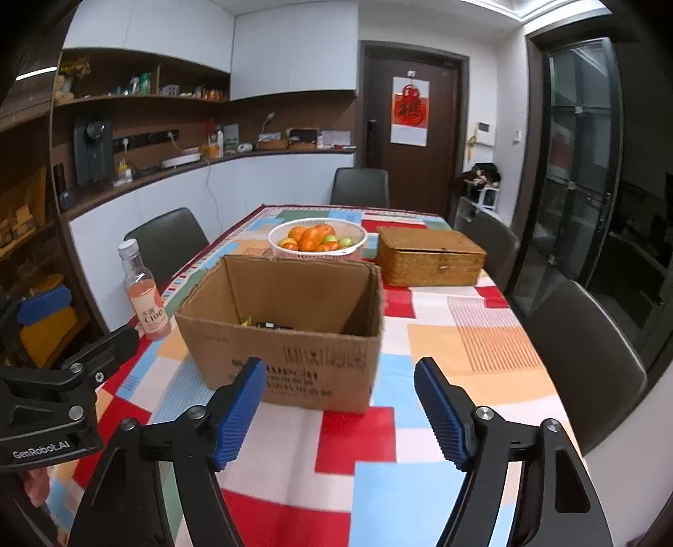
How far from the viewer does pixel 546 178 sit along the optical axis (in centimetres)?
124.1

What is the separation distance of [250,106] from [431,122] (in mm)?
1658

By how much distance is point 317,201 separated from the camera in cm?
198.4

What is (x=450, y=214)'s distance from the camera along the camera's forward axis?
2239 millimetres

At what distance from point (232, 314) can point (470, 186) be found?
2.207 meters

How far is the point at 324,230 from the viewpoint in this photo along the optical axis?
73.8cm

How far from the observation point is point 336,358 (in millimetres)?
249

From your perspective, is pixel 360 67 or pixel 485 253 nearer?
pixel 485 253

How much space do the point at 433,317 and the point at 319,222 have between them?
0.462m

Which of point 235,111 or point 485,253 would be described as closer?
point 485,253

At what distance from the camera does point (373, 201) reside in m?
1.659

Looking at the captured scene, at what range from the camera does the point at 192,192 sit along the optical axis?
1.274 m

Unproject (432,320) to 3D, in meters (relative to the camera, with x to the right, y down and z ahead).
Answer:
(0.181, 0.061, 0.489)

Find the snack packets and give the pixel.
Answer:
(263, 324)

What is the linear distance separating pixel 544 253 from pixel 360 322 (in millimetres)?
1692

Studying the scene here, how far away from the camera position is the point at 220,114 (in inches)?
71.98

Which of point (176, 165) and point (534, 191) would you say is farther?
point (534, 191)

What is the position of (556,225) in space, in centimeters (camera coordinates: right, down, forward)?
(139.4, -41.7, 120.2)
